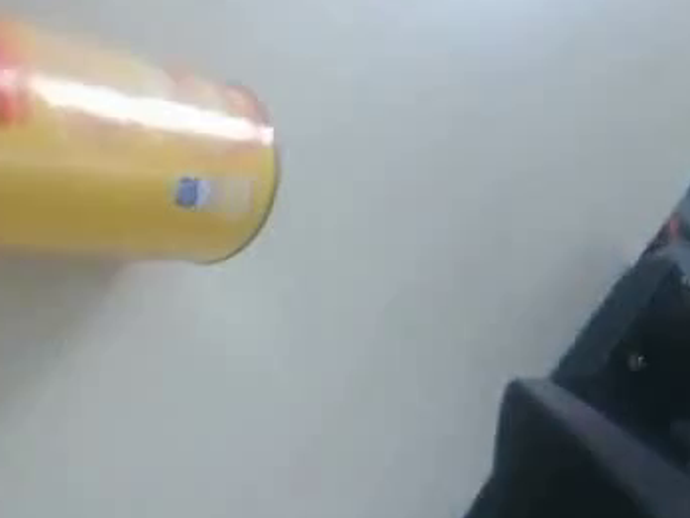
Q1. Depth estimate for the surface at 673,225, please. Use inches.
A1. 24.7

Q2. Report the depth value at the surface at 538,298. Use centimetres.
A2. 52.3

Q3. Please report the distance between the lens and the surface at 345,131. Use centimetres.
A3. 44.9

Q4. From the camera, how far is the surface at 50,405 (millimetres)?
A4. 340

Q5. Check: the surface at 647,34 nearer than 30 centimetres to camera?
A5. No.

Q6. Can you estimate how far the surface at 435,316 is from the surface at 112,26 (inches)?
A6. 8.1

